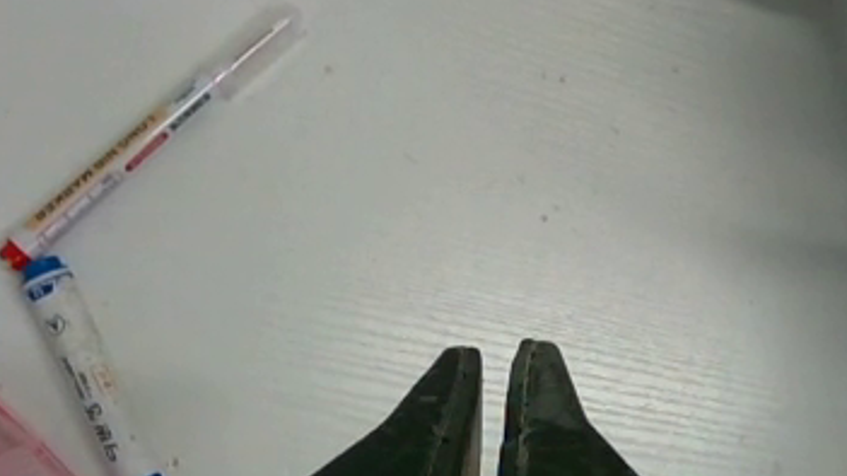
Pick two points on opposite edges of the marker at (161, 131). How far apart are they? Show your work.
Actual span ≈ 13.4 cm
Opposite edges: (10, 264), (297, 13)
Apparent span = √((297 - 10)² + (264 - 13)²) = 381 px
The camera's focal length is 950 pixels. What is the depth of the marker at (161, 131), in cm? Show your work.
Distance from the camera = focal length × actual span / apparent span = 950 × 13.4 / 381 = 33.4 cm
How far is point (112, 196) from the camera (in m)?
0.327
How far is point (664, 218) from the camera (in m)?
0.391
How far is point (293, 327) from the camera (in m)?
0.340
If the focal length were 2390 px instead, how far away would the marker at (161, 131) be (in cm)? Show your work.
Distance from the camera = focal length × actual span / apparent span = 2390 × 13.4 / 381 = 84.1 cm
